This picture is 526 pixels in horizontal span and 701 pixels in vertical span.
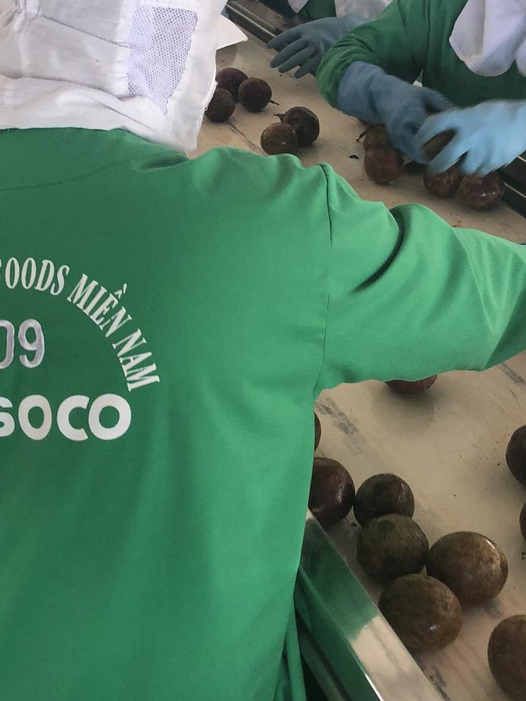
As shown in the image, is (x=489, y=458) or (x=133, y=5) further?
(x=489, y=458)

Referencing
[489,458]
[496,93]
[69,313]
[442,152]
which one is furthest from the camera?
[496,93]

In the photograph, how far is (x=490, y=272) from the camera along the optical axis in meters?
1.20

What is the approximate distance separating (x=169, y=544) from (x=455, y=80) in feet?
6.56

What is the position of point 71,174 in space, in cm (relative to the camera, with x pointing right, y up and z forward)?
(-19, 18, 95)

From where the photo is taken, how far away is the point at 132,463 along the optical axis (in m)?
0.96

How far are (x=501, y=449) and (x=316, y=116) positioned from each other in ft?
4.52

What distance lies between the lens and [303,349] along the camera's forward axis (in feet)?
3.31

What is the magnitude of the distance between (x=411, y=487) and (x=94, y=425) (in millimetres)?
629

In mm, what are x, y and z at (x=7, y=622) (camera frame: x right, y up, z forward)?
(-265, -280, 1033)

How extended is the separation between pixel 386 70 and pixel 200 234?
193 cm

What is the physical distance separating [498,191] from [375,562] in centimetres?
112

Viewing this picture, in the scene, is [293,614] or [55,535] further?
[293,614]

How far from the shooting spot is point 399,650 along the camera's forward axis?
1161mm

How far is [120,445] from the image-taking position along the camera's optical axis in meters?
0.95

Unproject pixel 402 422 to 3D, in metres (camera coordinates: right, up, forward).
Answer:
(0.22, -0.11, 1.56)

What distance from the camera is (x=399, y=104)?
2.29 m

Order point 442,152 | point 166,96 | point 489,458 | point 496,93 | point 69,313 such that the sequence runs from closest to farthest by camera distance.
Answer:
1. point 69,313
2. point 166,96
3. point 489,458
4. point 442,152
5. point 496,93

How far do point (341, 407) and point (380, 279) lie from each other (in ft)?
1.96

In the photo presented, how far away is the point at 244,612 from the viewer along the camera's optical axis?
1086 mm

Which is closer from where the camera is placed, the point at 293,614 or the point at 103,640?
the point at 103,640

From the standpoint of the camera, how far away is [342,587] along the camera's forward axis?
1267 mm

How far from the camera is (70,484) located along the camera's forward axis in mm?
965
